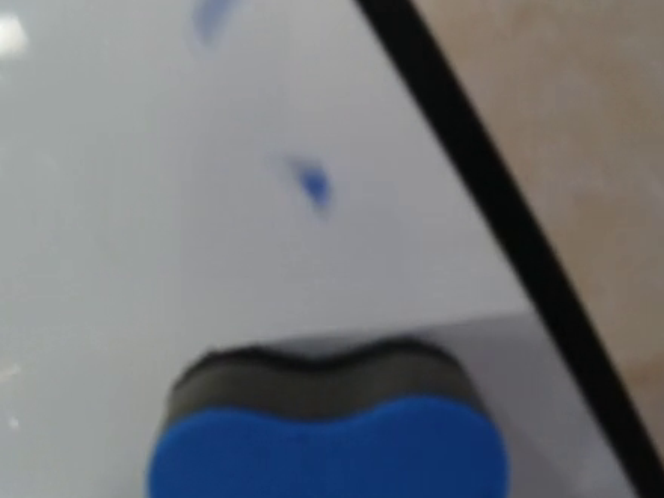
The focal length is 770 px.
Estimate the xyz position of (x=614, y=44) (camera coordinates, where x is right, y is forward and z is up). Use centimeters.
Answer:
(11.1, 28.5, 7.9)

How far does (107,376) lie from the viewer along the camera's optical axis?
9.2 cm

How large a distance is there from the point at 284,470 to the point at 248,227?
2.8 centimetres

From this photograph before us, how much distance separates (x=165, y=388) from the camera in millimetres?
94

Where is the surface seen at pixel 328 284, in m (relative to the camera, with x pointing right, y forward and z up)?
(0.000, 0.091, -0.004)

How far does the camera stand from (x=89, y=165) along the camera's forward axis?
0.08 metres

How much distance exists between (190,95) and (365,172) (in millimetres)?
22

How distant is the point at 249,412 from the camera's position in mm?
78

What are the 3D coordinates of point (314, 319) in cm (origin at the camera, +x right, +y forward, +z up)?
(-0.2, 9.1, -0.8)

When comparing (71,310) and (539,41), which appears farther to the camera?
(539,41)

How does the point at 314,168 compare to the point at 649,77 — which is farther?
the point at 649,77

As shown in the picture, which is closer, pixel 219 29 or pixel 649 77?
pixel 219 29

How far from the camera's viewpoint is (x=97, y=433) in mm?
95

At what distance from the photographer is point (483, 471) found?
79 millimetres

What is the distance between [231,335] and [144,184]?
21 millimetres

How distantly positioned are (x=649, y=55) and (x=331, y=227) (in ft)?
0.77

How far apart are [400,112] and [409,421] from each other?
0.112ft

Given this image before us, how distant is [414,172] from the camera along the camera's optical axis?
0.09m

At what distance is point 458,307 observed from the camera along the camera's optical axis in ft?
0.30

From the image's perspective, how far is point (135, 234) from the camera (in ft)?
0.28
